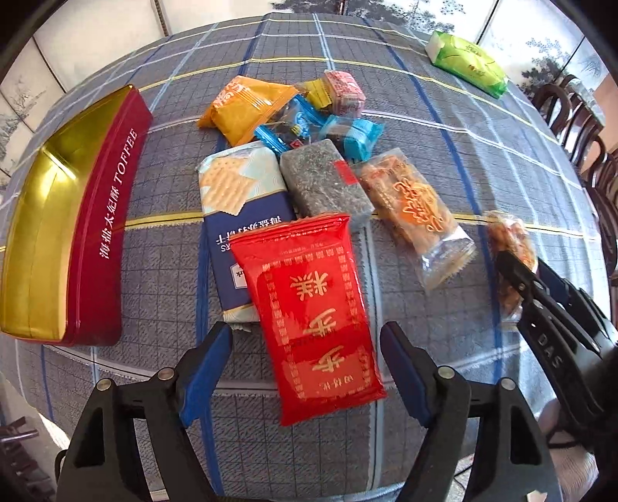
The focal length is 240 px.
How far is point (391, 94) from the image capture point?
19.6cm

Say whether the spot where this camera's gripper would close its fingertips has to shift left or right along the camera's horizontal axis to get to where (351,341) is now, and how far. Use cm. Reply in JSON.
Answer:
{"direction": "right", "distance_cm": 2.2}

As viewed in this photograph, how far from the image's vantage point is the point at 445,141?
0.180 m

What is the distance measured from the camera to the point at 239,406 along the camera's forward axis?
118mm

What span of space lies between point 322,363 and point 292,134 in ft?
0.476

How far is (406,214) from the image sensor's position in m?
0.136

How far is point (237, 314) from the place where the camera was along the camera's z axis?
4.61 inches

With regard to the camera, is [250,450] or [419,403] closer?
[419,403]

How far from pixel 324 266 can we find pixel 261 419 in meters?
0.097

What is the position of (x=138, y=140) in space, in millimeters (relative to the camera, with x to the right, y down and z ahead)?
(-157, -114, 159)

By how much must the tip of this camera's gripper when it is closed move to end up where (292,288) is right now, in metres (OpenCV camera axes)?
(-0.007, -0.023, -0.020)

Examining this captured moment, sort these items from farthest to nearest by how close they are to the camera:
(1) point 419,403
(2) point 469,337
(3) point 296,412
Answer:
1. (2) point 469,337
2. (3) point 296,412
3. (1) point 419,403

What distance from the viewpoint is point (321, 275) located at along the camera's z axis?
11.3 cm

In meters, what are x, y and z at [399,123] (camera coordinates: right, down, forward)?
(0.086, -0.129, 0.182)

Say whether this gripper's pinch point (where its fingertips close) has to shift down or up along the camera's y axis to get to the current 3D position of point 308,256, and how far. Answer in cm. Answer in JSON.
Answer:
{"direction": "up", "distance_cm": 3.7}

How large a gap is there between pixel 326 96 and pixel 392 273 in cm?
15.0

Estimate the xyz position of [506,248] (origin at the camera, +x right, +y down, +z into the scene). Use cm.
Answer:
(15.6, -1.1, 13.7)

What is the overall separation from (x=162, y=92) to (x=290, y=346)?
31.3cm

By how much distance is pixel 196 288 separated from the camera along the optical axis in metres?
0.135

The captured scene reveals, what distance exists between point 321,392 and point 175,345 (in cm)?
9.2

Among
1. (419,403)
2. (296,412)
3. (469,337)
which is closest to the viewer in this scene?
(419,403)

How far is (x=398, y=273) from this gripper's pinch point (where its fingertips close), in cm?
6.5

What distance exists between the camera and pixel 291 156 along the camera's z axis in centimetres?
13.3

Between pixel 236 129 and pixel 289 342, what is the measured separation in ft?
0.499

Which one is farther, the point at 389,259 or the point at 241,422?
the point at 389,259

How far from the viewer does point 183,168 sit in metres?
0.160

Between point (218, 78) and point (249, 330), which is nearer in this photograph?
point (249, 330)
